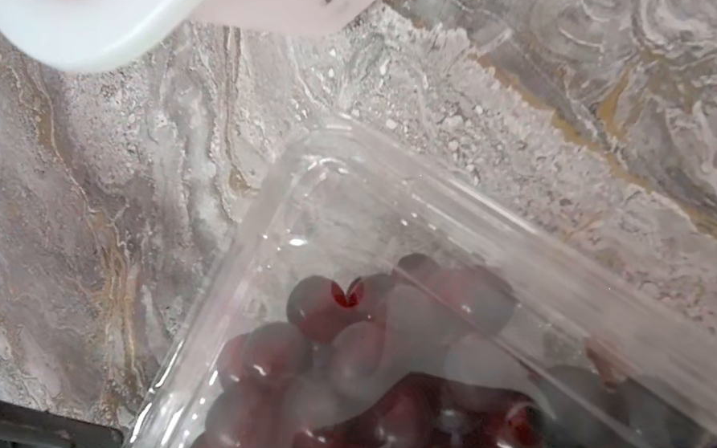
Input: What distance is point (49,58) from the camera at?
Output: 118 millimeters
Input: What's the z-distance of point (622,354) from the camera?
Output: 164 millimeters
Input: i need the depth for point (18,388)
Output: 272 millimeters
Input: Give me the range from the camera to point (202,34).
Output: 238 millimeters
